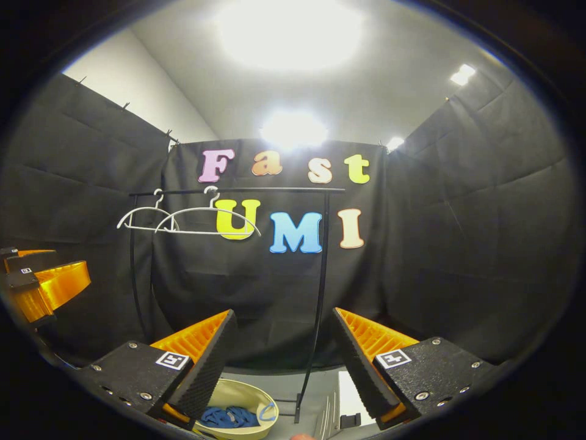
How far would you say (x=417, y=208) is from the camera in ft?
3.09

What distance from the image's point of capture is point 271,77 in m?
1.81

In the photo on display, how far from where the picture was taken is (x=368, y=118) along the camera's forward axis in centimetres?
248.6

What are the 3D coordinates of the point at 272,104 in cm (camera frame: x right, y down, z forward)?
(-27.3, -188.1, 235.4)

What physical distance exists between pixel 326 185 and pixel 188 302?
1.34m

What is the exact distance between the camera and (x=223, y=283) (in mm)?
1126

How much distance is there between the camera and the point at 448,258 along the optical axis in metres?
0.65

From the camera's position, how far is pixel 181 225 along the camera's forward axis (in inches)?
47.56

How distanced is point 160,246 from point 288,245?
90.3 cm

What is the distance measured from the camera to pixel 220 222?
4.128 ft

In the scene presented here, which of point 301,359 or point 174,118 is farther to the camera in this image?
point 174,118

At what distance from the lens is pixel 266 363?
98.2 centimetres

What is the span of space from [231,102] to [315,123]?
1.34 m

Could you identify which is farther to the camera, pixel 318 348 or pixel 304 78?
pixel 304 78

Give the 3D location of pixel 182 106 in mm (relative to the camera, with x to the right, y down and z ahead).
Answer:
(-1539, -1843, 1988)

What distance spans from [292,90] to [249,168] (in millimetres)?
1688

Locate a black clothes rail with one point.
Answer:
[258, 190]

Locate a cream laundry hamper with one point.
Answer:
(237, 398)

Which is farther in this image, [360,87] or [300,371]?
[360,87]
